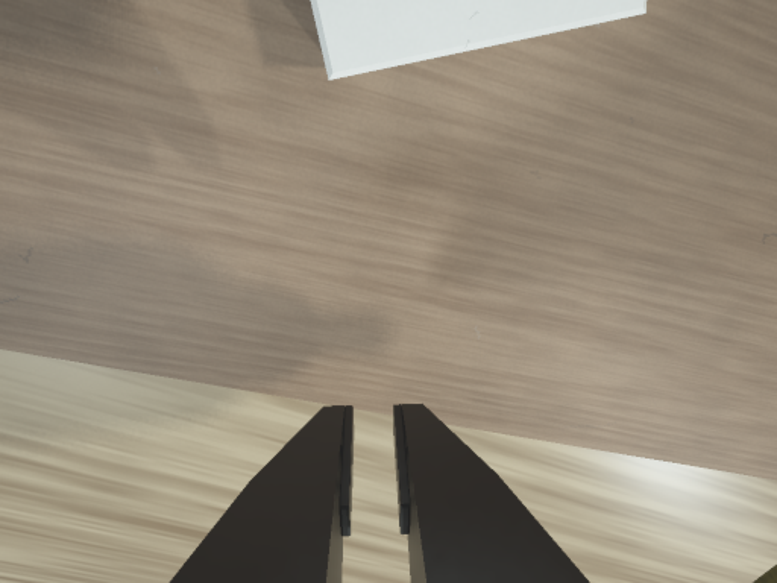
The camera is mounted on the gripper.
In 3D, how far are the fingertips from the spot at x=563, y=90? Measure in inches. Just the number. 3.6
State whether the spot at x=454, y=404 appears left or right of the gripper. right
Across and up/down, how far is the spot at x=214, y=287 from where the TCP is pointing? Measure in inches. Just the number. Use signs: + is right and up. (-1.8, +0.6)
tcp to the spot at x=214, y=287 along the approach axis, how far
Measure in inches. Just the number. 1.6
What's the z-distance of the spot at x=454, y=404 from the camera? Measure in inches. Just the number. 6.5
